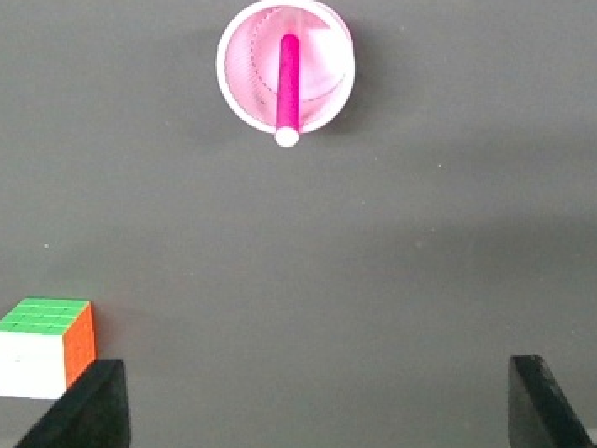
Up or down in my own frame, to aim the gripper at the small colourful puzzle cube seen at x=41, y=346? Move down.
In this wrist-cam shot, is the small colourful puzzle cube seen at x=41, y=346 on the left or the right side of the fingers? The small colourful puzzle cube seen at x=41, y=346? left.
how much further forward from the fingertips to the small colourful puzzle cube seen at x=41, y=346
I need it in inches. 13.7 in.
